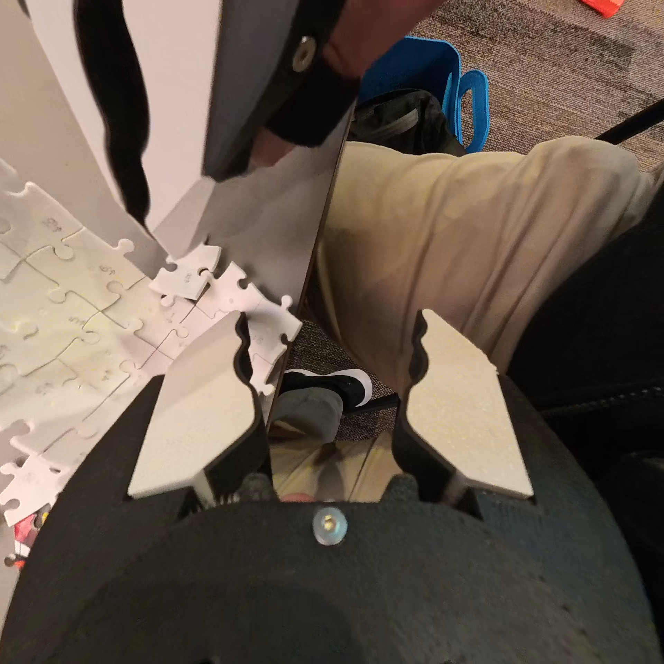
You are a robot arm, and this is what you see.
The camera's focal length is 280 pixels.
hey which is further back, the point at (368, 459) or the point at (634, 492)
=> point at (368, 459)
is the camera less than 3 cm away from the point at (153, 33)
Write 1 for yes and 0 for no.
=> 0
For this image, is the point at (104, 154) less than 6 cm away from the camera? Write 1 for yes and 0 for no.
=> 0
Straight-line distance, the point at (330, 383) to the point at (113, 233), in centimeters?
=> 59.5
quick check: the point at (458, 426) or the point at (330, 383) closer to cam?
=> point at (458, 426)
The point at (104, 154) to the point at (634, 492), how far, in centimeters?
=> 24.1
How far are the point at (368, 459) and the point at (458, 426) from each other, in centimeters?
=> 21.2
